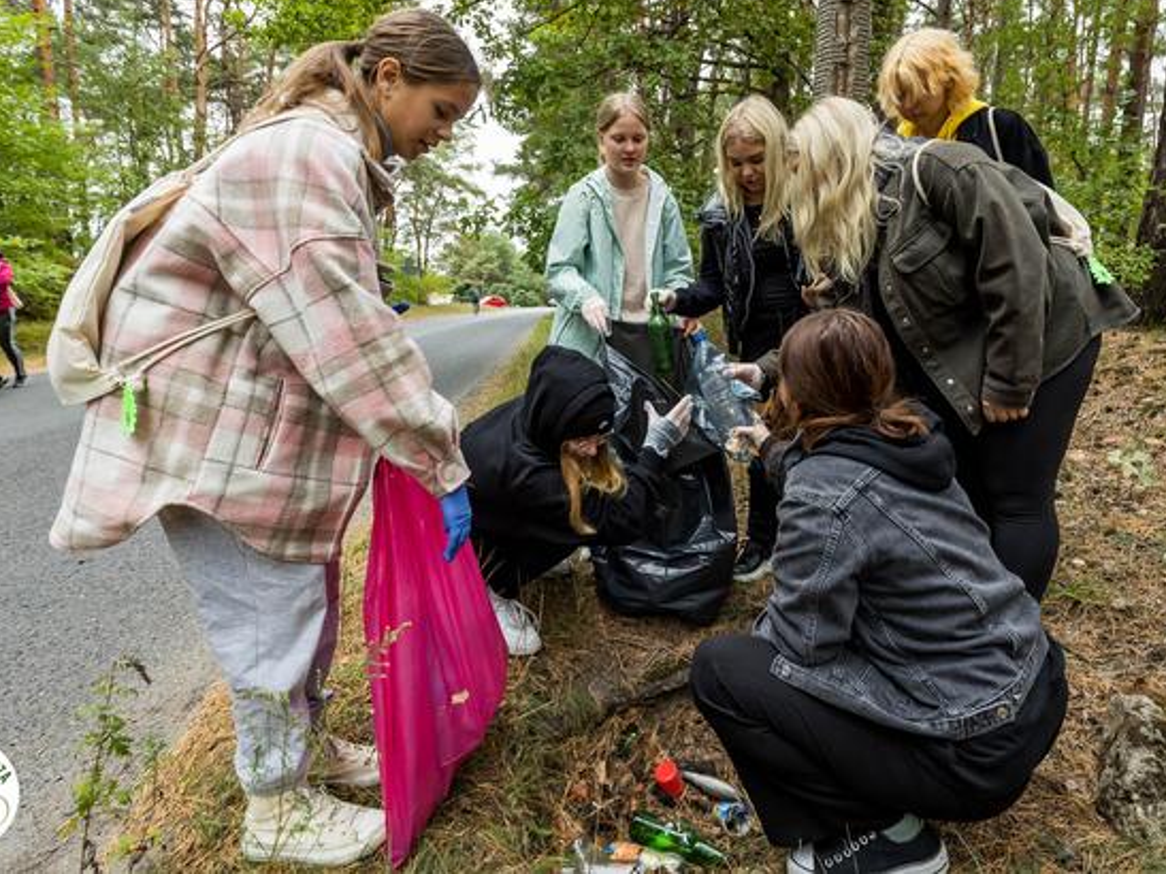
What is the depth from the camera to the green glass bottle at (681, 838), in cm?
167.0
